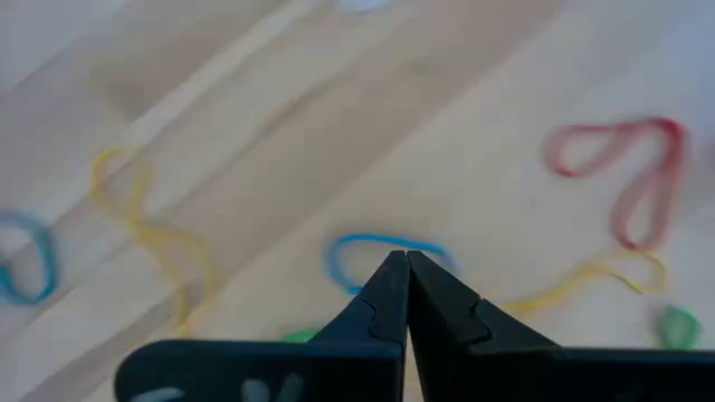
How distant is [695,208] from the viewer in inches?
8.49

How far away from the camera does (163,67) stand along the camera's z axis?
18.2 cm

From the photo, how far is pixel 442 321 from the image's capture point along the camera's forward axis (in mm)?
66

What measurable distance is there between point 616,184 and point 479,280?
0.099m

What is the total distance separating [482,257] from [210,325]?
15.1 centimetres

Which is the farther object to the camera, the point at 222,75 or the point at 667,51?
the point at 667,51

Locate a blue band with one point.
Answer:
(384, 242)

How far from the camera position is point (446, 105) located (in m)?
0.197

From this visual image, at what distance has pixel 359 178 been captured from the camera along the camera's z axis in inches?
7.64

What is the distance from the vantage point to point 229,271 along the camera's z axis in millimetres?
189

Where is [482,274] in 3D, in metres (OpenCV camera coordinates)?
(0.068, 0.039, 0.203)

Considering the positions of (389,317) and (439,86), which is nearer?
(389,317)

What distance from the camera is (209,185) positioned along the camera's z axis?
0.186 metres

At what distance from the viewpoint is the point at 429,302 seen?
0.247 ft

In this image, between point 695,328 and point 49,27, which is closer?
point 49,27

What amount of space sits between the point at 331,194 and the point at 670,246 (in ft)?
0.674

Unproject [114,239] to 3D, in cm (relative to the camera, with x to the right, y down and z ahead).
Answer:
(-12.5, 1.8, 18.2)

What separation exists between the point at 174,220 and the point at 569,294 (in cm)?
22.3
